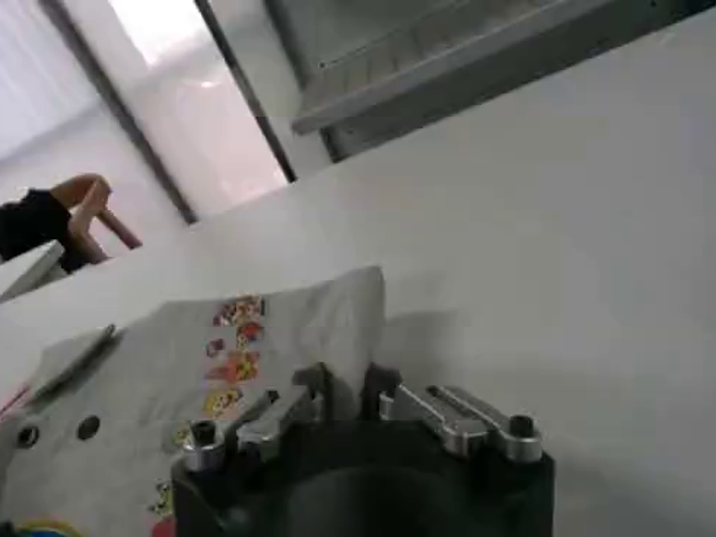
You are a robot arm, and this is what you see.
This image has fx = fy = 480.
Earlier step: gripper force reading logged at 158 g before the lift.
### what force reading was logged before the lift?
158 g

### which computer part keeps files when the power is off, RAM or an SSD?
an SSD

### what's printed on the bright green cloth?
cloth is grey, with colourful cartoon-like prints

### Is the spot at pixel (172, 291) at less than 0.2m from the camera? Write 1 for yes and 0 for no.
0

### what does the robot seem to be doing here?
gripping or handling fabric

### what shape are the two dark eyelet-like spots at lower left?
round

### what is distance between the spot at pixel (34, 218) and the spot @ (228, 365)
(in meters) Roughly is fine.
1.7

